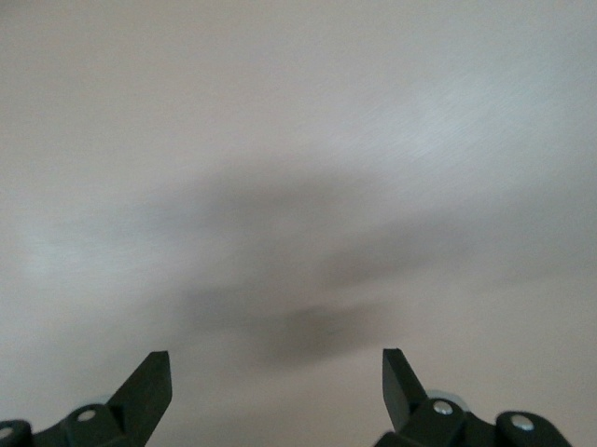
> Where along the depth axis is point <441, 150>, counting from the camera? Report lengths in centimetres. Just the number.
21.6
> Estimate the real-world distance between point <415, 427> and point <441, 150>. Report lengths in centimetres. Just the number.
16.6
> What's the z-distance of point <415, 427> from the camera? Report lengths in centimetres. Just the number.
9.5
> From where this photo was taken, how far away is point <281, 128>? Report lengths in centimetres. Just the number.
22.7
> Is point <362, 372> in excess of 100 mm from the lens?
yes
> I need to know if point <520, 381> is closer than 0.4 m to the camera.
yes
